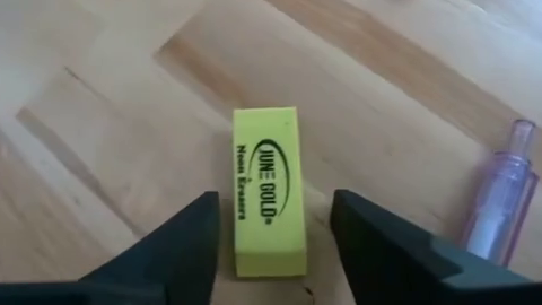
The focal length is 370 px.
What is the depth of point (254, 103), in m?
0.116
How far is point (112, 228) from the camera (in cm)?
10.8
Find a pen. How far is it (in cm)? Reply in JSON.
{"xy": [505, 193], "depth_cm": 10.3}
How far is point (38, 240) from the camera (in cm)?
10.8
